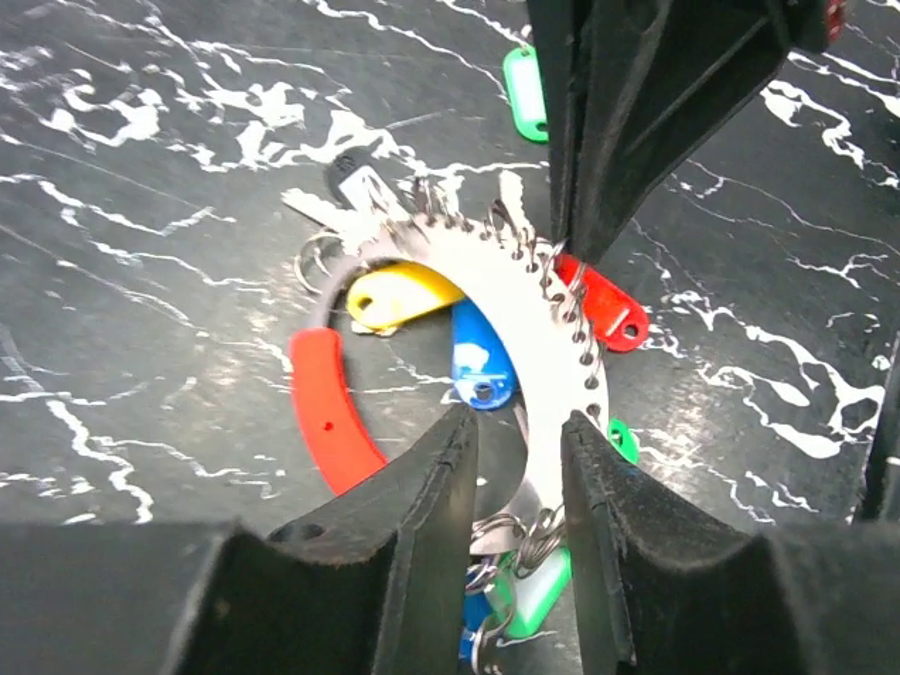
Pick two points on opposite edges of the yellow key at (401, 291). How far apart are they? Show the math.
Physical size ≈ 2.1 cm
Edges: (390, 265), (412, 317)
Size in the image = √((412 − 390)² + (317 − 265)²) = 56 px
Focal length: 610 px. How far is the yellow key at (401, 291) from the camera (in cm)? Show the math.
Distance from the camera = focal length × physical size ÷ size in the image = 610 × 2.1 ÷ 56 = 22.9 cm
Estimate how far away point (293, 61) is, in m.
0.264
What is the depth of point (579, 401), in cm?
19.3
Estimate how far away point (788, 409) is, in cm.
23.0
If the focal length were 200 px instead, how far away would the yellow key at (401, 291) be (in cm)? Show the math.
Distance from the camera = focal length × physical size ÷ size in the image = 200 × 2.1 ÷ 56 = 7.5 cm
